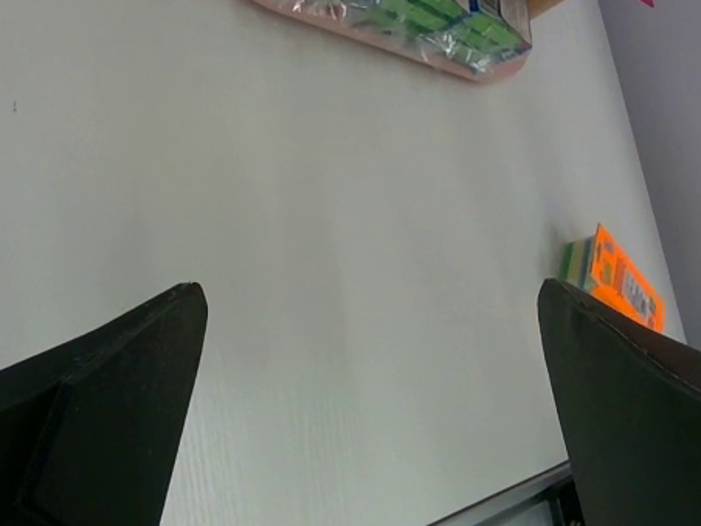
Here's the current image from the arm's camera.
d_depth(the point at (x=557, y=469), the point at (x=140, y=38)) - 17.4 centimetres.
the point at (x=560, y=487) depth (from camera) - 52.2 centimetres.
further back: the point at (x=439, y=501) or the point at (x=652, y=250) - The point at (x=652, y=250).
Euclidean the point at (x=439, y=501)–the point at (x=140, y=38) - 36.9 centimetres.
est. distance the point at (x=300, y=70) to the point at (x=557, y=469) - 40.0 centimetres.
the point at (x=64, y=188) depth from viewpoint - 31.7 centimetres.
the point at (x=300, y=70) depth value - 43.7 centimetres.
